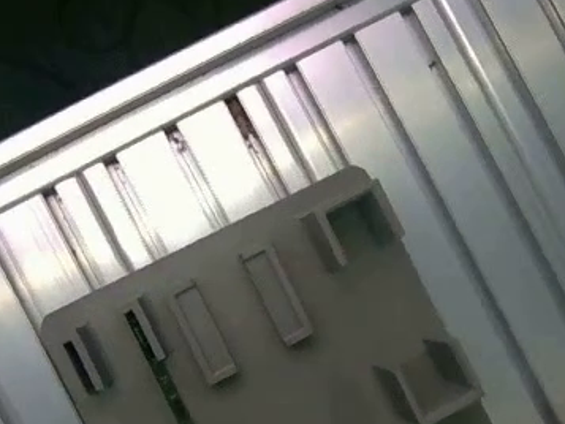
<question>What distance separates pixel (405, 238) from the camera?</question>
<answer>37.6 cm</answer>
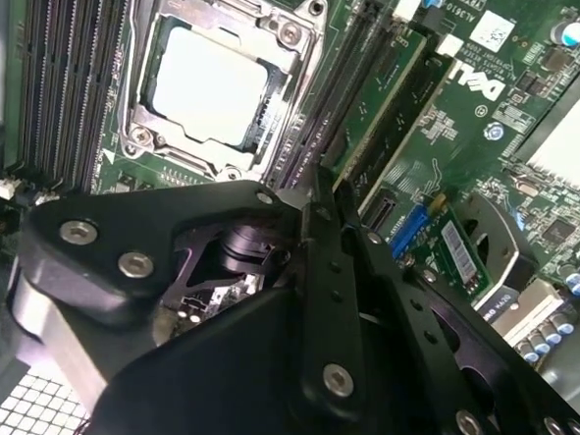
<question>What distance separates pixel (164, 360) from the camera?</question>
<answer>6.3 cm</answer>
